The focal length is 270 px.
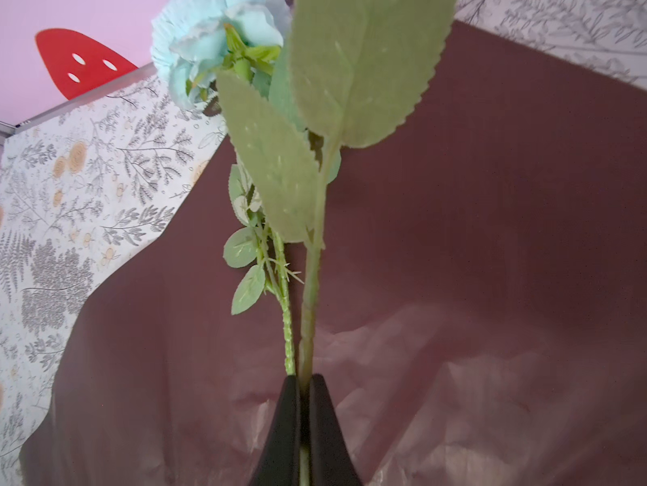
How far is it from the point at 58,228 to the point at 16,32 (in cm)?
19.8

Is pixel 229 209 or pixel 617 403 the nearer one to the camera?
pixel 617 403

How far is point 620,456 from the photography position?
0.118 metres

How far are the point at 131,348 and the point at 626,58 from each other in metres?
0.360

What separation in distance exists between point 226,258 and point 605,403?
0.208m

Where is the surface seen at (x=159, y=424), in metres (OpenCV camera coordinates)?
(-0.131, 0.135, 0.211)

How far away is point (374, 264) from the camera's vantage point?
16.1 cm

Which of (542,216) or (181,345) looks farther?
(181,345)

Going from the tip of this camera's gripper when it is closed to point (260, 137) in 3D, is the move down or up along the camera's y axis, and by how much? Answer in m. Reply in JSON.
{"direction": "up", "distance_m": 0.079}

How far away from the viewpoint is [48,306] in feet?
0.977

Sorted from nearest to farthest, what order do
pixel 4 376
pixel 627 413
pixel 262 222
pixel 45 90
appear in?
pixel 627 413 < pixel 262 222 < pixel 4 376 < pixel 45 90

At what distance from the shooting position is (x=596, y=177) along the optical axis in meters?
0.129

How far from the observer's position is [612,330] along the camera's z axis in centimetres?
12.3

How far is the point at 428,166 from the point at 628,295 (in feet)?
0.317

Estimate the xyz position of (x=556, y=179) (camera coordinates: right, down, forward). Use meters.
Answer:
(0.108, -0.028, 0.134)

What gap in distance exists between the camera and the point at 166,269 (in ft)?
0.738

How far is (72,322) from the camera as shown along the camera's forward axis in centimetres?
27.6

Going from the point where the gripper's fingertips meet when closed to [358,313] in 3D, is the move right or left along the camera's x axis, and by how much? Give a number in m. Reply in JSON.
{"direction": "right", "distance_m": 0.027}

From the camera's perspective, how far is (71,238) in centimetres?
29.4

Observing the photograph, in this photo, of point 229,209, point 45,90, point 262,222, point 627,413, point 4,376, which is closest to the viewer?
point 627,413

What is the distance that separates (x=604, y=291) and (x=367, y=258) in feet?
0.334

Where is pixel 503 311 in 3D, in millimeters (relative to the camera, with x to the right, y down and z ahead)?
(85, 30, 137)

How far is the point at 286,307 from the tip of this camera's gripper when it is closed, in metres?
0.079

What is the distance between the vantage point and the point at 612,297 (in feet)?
0.406

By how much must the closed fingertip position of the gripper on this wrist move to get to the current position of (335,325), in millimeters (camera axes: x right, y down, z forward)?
(14, -2, 71)

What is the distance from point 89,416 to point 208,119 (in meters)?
0.279

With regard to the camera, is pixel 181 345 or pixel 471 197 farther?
pixel 181 345
